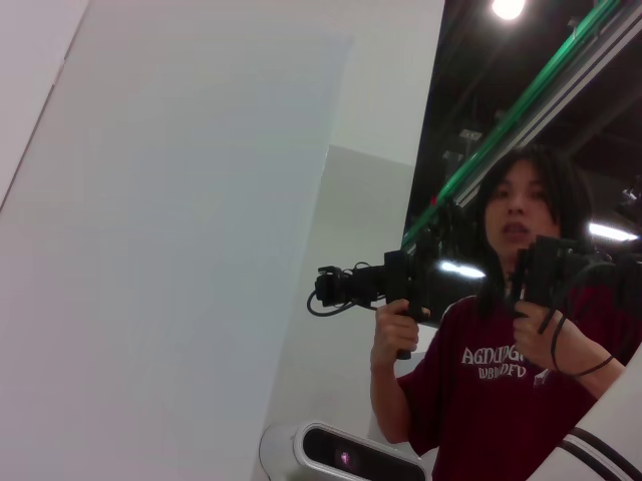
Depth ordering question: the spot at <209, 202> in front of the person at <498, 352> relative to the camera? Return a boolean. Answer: True
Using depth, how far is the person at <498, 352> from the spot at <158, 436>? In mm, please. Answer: Around 559mm.
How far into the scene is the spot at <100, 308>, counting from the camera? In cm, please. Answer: Around 77.9cm.
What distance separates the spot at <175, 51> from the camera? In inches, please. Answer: Around 35.6in.
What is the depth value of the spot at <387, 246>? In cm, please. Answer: Around 188.7cm.
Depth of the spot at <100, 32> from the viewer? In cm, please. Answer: Around 88.5cm.
